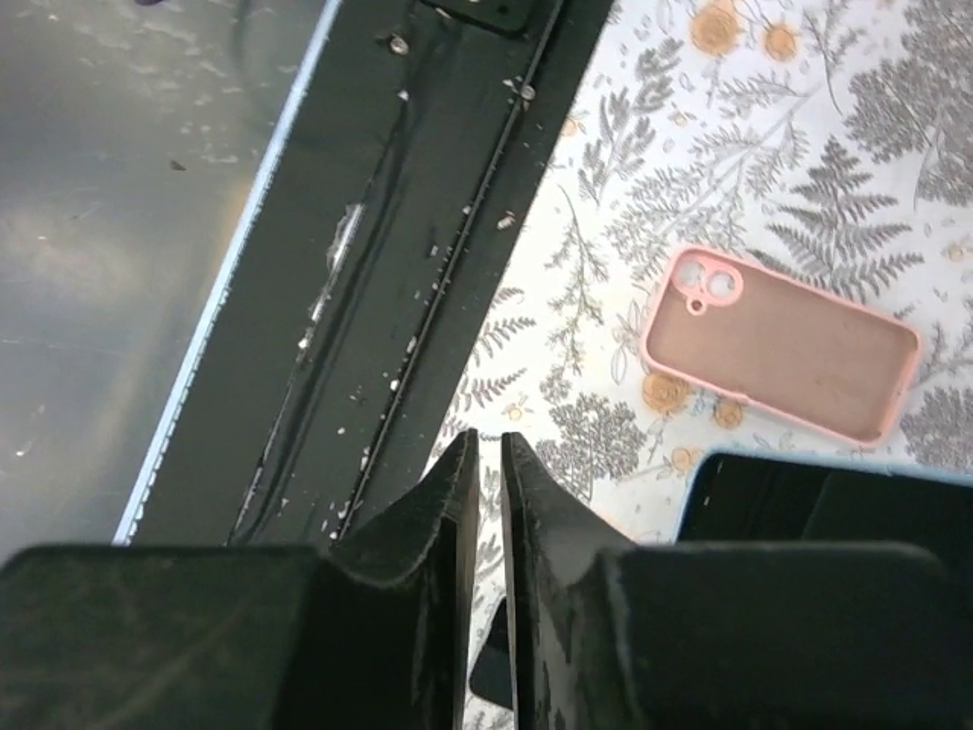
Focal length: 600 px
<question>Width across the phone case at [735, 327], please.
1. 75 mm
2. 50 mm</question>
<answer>1</answer>
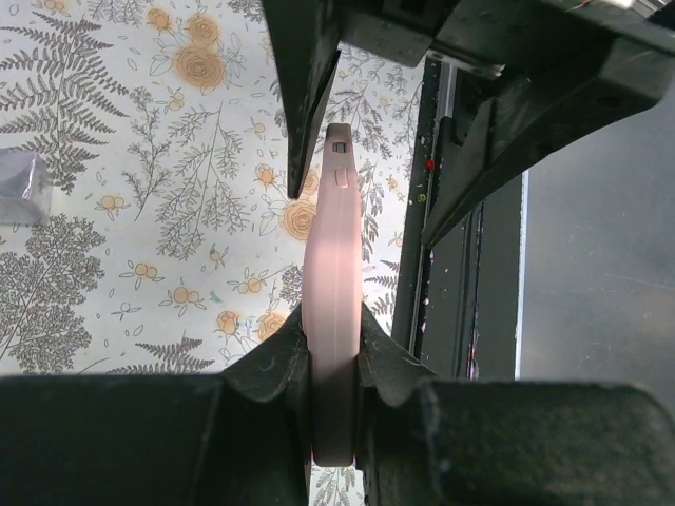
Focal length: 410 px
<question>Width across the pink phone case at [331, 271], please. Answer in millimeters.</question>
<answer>13 mm</answer>
